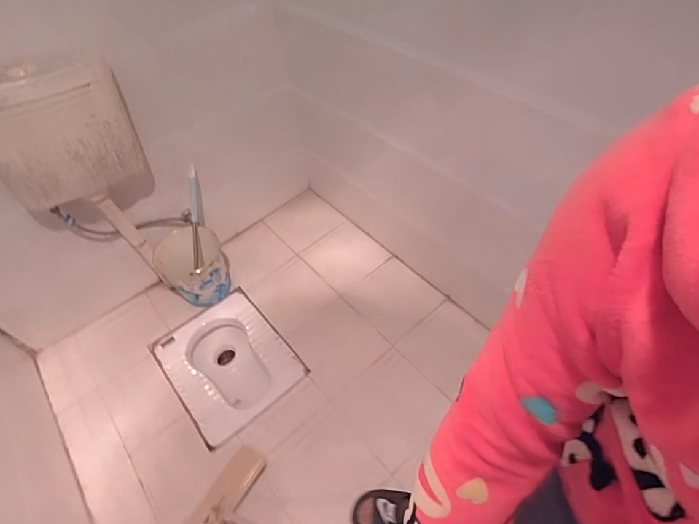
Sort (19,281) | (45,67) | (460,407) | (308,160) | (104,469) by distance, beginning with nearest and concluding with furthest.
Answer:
(460,407), (45,67), (104,469), (19,281), (308,160)

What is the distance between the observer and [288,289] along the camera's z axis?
182.6cm

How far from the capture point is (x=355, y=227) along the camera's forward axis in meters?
2.047

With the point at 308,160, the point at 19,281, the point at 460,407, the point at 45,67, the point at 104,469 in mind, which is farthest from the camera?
the point at 308,160

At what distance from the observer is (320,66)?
1417mm

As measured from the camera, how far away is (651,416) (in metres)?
0.203

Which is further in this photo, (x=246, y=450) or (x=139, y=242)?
(x=139, y=242)

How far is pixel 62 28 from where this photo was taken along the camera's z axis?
1132 mm

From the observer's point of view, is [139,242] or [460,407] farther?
[139,242]

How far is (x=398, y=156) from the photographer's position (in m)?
1.433

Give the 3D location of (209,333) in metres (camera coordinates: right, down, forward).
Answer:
(-0.625, 0.320, 1.765)

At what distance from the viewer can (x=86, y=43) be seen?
117.9 cm

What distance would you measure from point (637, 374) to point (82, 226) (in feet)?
5.477

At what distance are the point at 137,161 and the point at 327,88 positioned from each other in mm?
738

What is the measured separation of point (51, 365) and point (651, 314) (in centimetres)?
198.9

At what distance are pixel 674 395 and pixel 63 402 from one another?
5.981 feet

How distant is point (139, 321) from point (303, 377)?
0.830 metres

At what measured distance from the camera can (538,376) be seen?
29.3 centimetres

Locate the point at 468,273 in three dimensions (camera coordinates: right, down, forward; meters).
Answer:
(0.448, 0.043, 1.491)

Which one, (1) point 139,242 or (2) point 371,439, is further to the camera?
(1) point 139,242

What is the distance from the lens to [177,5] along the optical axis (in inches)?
45.93

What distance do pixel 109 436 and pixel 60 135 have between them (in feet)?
3.382

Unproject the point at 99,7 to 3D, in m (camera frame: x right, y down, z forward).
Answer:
(-0.710, -0.723, 1.112)
